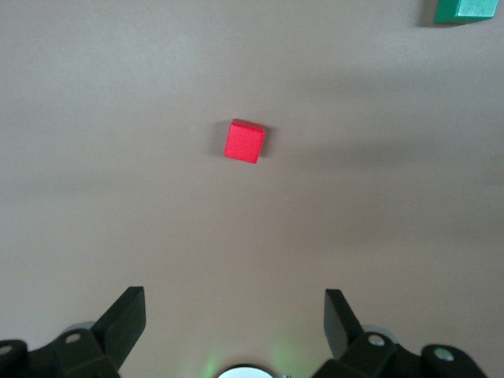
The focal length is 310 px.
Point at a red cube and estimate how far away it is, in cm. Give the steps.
Pixel: (243, 142)
Opposite edges: (227, 136), (262, 146)
Size in pixels = √((262 - 227)² + (146 - 136)²) = 36 px
True size ≈ 5.3 cm
Distance from the camera = focal length · true size / size in pixels = 310 · 5.3 / 36 = 45.6 cm
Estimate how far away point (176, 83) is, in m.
0.453
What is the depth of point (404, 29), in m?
0.421
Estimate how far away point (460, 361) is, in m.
0.093
